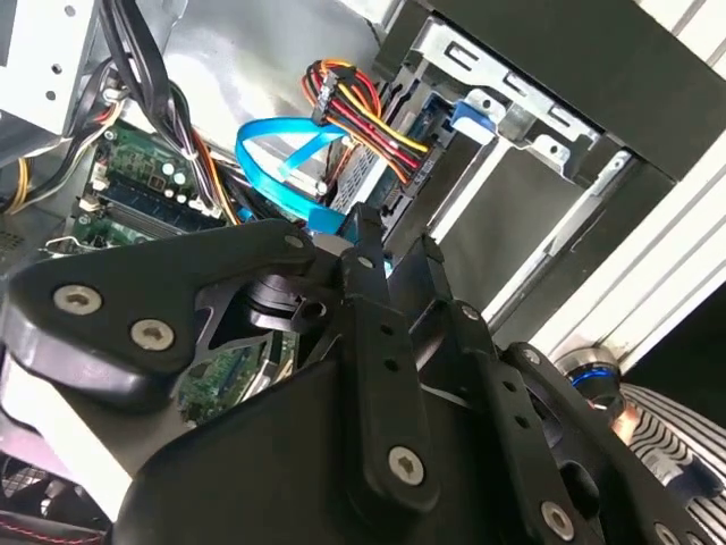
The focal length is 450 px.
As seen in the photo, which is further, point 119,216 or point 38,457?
point 119,216

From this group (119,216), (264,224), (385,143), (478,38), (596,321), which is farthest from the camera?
(596,321)

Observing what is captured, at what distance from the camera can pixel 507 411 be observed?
84mm

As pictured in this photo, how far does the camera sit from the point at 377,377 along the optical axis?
0.251 ft

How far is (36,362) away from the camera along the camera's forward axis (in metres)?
0.062

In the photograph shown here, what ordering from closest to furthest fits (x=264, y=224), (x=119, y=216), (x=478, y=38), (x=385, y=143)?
(x=264, y=224) < (x=478, y=38) < (x=385, y=143) < (x=119, y=216)

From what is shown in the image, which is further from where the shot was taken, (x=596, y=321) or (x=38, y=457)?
(x=596, y=321)

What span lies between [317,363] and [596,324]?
1.426 feet

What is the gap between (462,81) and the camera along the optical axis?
15.9 centimetres

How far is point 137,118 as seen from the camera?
30.8 centimetres

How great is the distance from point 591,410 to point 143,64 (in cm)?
21.0

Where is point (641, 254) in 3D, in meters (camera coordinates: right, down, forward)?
(0.256, -0.014, 0.406)

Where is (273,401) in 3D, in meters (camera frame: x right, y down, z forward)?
(-0.014, 0.021, 0.072)

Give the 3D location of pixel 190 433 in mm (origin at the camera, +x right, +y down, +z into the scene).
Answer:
(-24, 23, 62)

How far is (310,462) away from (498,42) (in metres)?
0.143

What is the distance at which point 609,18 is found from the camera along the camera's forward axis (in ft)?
0.482

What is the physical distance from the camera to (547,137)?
0.182 m

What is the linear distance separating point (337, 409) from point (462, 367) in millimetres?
37

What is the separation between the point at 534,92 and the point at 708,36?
26.3 centimetres

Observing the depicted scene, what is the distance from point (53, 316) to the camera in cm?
6.3

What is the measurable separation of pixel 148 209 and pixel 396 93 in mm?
190

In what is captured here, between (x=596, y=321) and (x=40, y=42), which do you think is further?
(x=596, y=321)

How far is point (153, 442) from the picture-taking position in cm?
6.3
